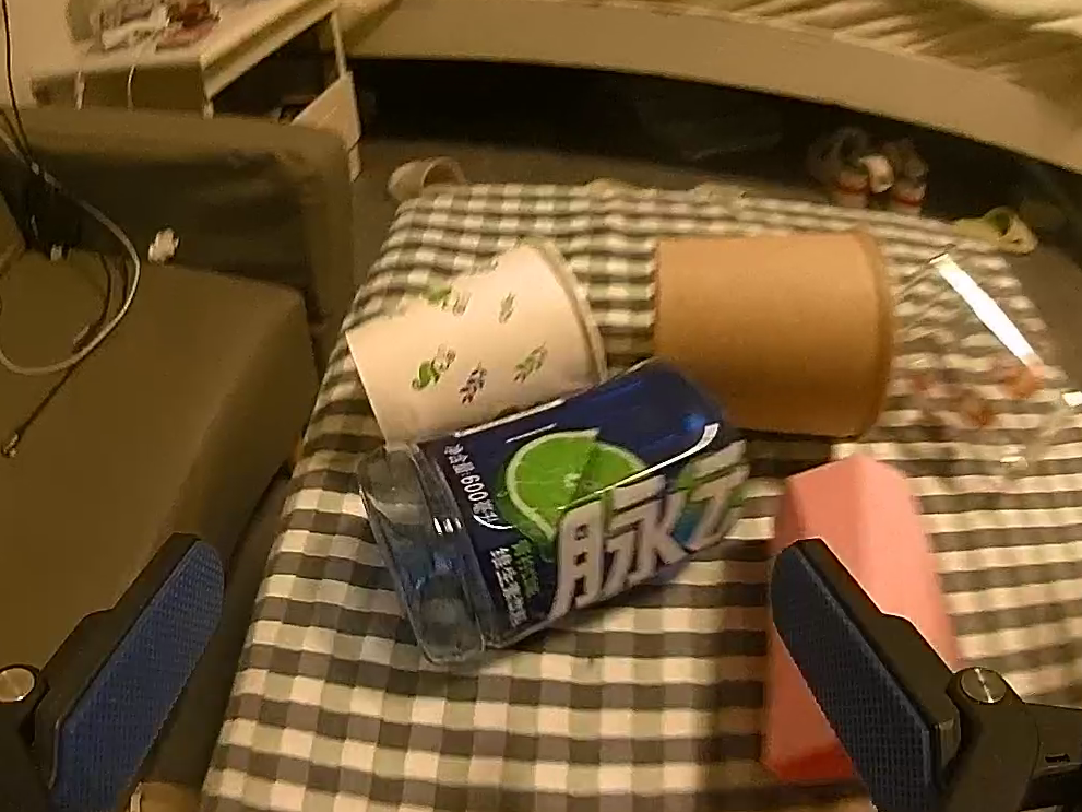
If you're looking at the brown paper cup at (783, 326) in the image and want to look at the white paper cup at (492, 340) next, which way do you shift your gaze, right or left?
Left

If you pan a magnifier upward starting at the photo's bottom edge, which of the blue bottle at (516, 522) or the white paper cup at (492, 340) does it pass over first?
The blue bottle

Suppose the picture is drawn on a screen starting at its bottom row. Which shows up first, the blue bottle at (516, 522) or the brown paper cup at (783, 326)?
The blue bottle

